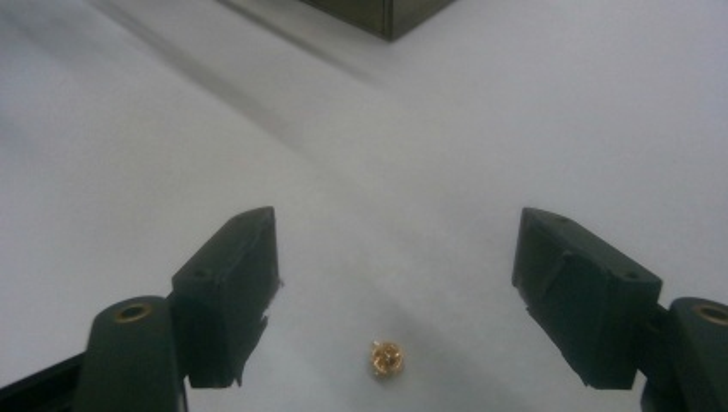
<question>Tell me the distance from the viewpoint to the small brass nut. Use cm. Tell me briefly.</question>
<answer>I'd say 14 centimetres.</answer>
